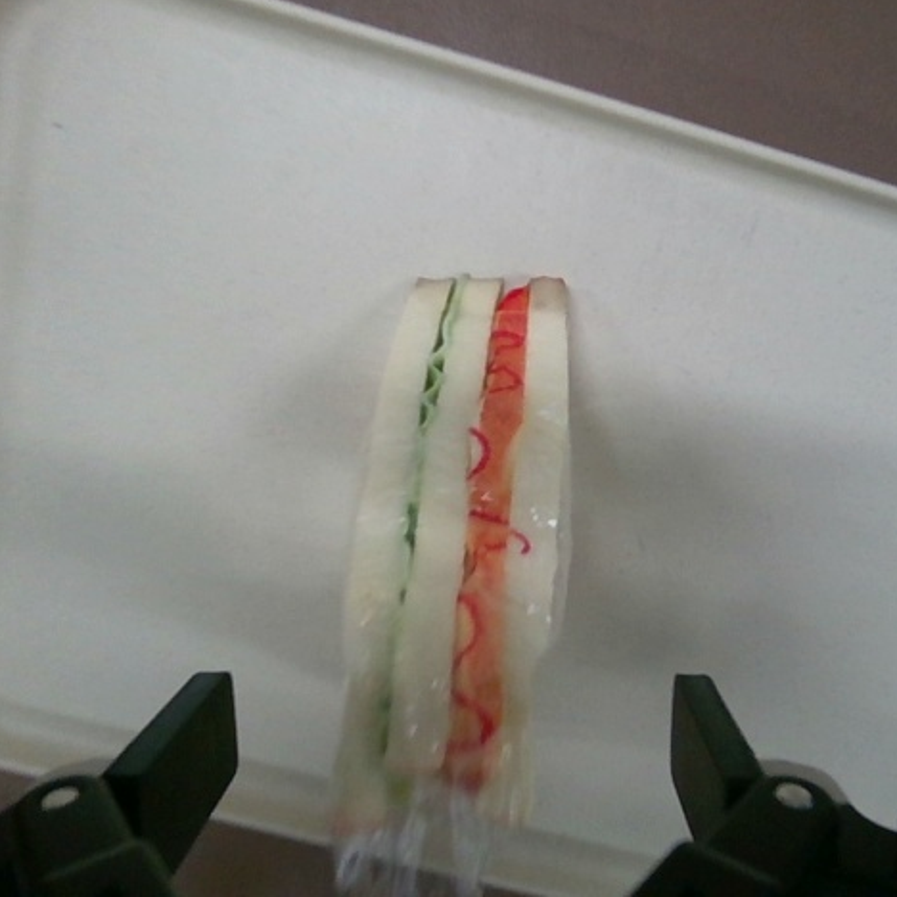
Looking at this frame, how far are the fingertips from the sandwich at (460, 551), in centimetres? 3.0 cm
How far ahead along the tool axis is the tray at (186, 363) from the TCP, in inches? 3.3 in
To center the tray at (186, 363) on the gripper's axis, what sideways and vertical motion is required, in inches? 3.6 in to the left, 2.6 in up
